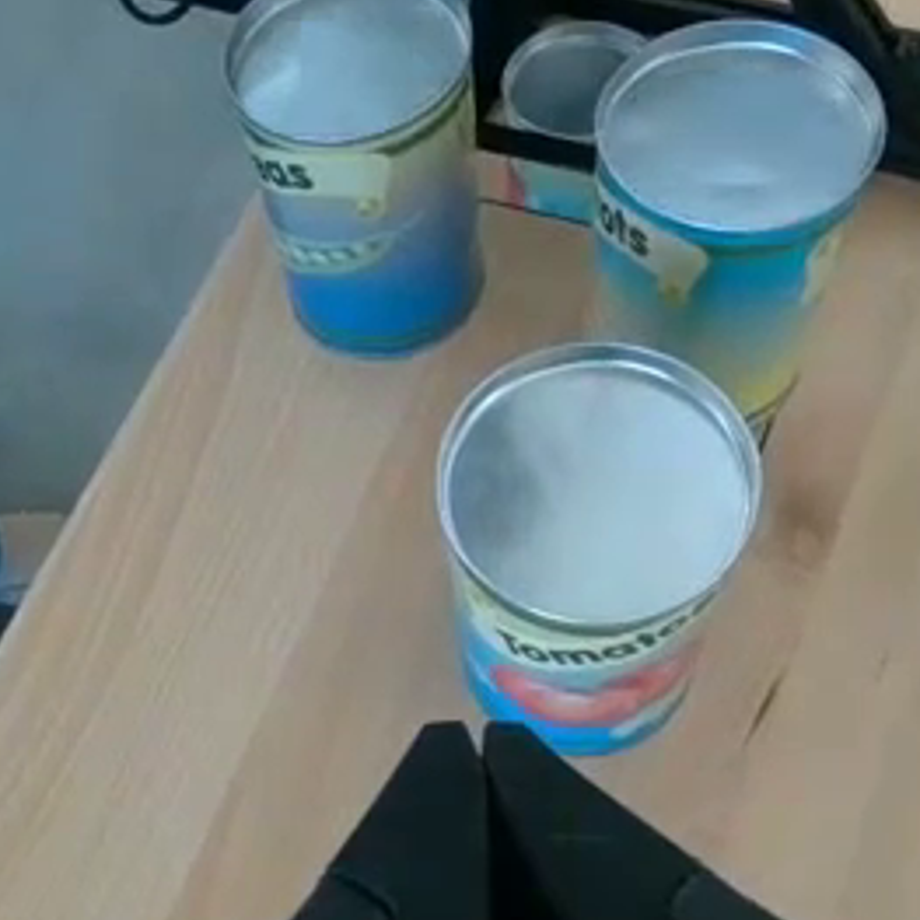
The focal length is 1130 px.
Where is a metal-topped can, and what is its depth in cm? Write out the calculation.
Pixel: (603, 456)
Opposite edges: (438, 481), (716, 596)
Size in the image = √((716 - 438)² + (596 - 481)²) = 301 px
Physical size ≈ 6.2 cm
Depth = focal length × physical size / size in the image = 1130 × 6.2 / 301 = 23.3 cm
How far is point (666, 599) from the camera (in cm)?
22.5
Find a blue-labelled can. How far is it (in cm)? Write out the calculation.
Pixel: (351, 36)
Opposite edges: (257, 165), (467, 155)
Size in the image = √((467 - 257)² + (165 - 155)²) = 210 px
Physical size ≈ 5.7 cm
Depth = focal length × physical size / size in the image = 1130 × 5.7 / 210 = 30.7 cm
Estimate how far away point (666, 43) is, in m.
0.279
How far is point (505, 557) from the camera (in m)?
0.234
